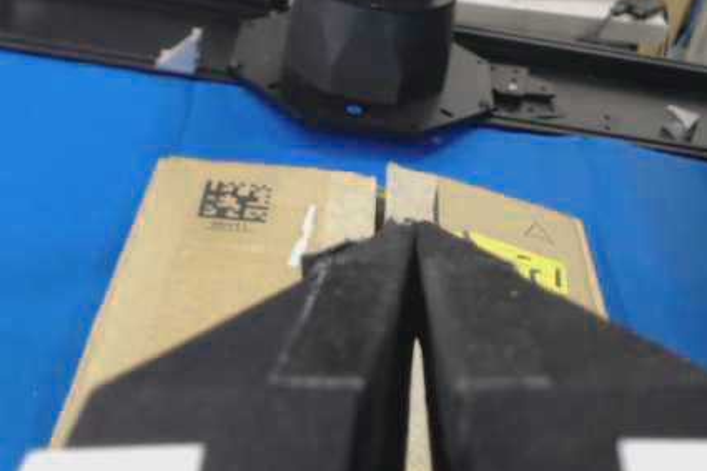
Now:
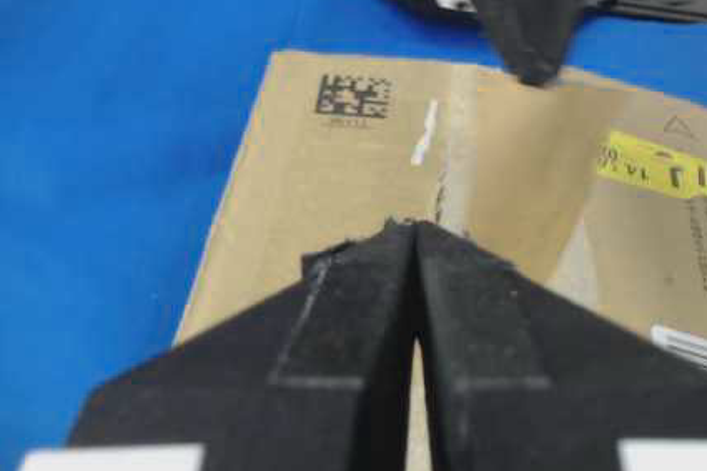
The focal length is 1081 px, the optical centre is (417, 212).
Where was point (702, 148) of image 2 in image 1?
[559, 253]
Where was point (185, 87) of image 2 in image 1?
[73, 190]
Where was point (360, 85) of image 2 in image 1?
[242, 191]
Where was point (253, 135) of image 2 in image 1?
[137, 237]
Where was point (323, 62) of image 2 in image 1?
[207, 168]
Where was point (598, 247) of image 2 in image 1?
hidden
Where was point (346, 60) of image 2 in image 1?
[230, 167]
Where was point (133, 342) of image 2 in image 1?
[12, 440]
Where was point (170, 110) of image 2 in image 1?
[57, 213]
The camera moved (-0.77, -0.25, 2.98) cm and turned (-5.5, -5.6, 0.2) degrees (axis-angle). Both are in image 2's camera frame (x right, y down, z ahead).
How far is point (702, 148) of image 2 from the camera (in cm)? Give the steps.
Same point in image 1: (559, 253)
Lens distortion: small
Without the rotation = (559, 253) rotated by (5.5, 5.6, -0.2) degrees = (668, 148)
Disparity in x = 668 - 702 = -34 px
Pixels from centre = 668 - 417 = 251 px
Depth = (focal length * move right - pixels from centre * move ahead) / disparity = (1081 * (-0.77) - 251 * 2.98) / (-34) = (-832.37 - 747.98) / (-34) = -1580.35 / (-34) = 46.5 cm
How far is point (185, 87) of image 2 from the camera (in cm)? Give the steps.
Same point in image 1: (73, 190)
Lens distortion: small
Without the rotation = (73, 190) rotated by (5.5, 5.6, -0.2) degrees = (184, 88)
Disparity in x = 184 - 185 = -1 px, too small to triangulate
Depth by eye ≈ 65.3 cm
